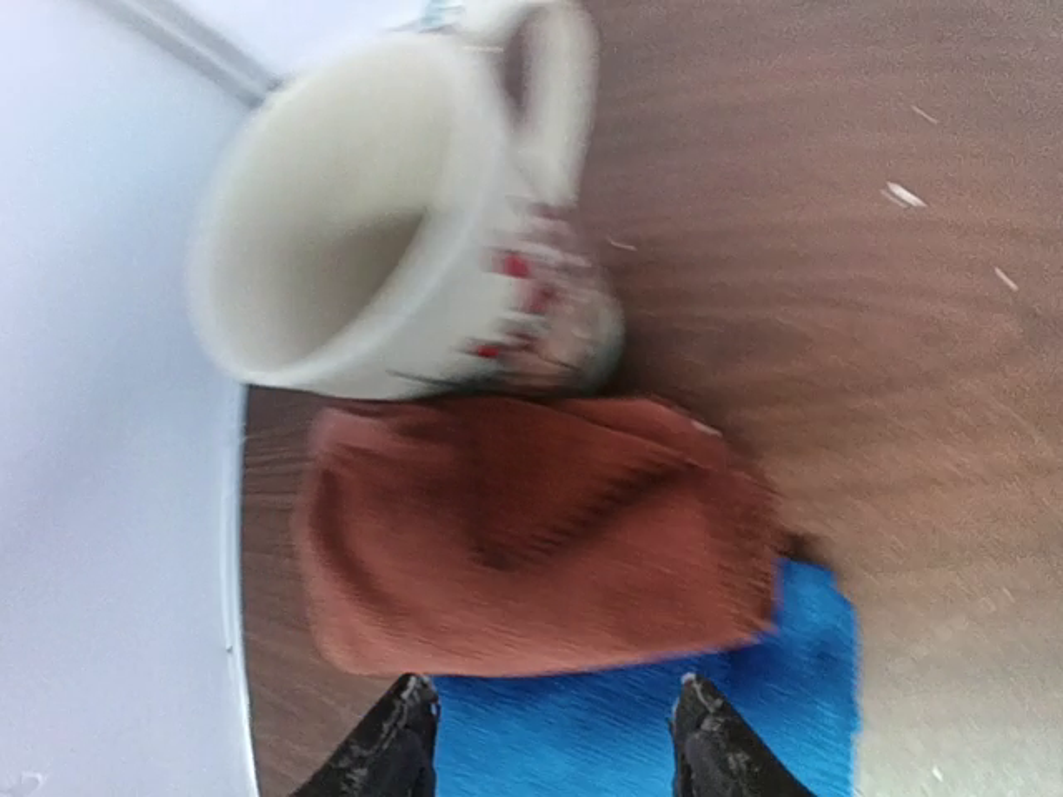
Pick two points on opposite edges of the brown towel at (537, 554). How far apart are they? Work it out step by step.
Physical size ≈ 7.6 cm
Edges: (537, 404), (537, 673)
Apparent size = 673 − 404 = 269 px
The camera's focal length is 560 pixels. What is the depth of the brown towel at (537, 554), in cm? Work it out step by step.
Distance = focal length × physical size / apparent size = 560 × 7.6 / 269 = 15.8 cm
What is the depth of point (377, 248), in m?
0.180
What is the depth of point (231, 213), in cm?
13.5
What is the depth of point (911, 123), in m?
0.190
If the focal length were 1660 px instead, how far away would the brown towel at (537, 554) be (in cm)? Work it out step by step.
Distance = focal length × physical size / apparent size = 1660 × 7.6 / 269 = 46.9 cm
